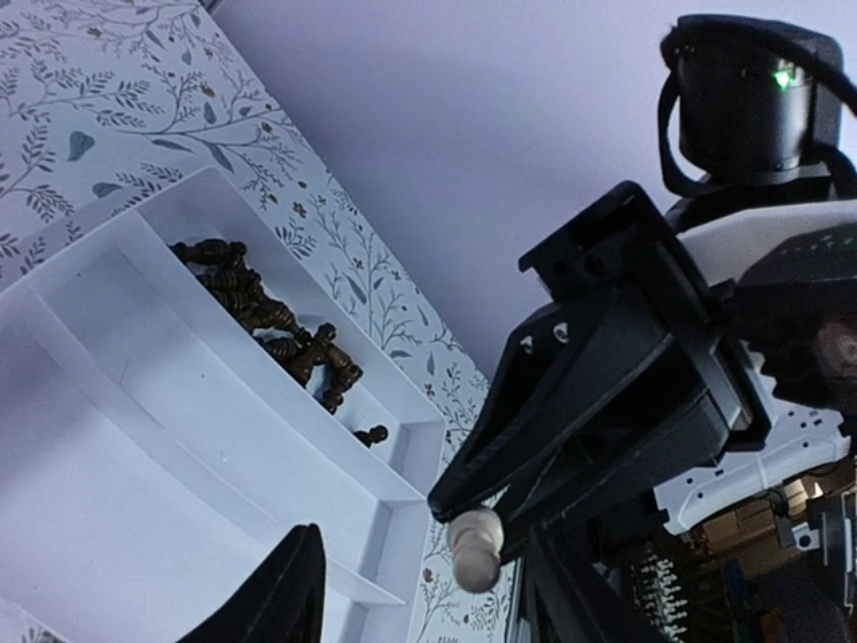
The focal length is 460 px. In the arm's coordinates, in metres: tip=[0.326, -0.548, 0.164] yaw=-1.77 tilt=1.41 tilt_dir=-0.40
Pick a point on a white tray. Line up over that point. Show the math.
White tray: at (150, 391)
Where the gripper would land: (162, 593)
Gap right in the picture: about -0.041 m
Gap up in the picture: about 0.094 m
Picture right, in the arm's axes = (cos(yaw), sin(yaw)) = (cos(-1.77), sin(-1.77)) = (-0.198, -0.980)
Picture up, in the arm's axes = (-sin(yaw), cos(yaw)) = (0.980, -0.198)
Move = gap right * picture right + gap up * picture up = -0.041 * (-0.198, -0.980) + 0.094 * (0.980, -0.198) = (0.100, 0.022) m
Goal = tip + move = (0.326, -0.548) + (0.100, 0.022) = (0.426, -0.526) m
Length of the move = sqrt(0.100^2 + 0.022^2) = 0.102 m
Already lined up (within 0.02 m)? 0.102 >= 0.02, so no
